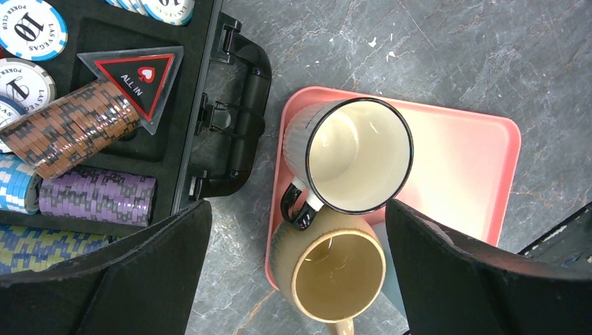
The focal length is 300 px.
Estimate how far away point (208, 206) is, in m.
0.144
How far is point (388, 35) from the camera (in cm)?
31.8
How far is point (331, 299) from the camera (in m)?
0.273
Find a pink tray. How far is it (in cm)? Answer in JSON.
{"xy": [465, 142], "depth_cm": 36.5}
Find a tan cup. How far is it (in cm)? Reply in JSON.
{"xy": [327, 264], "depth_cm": 31.4}
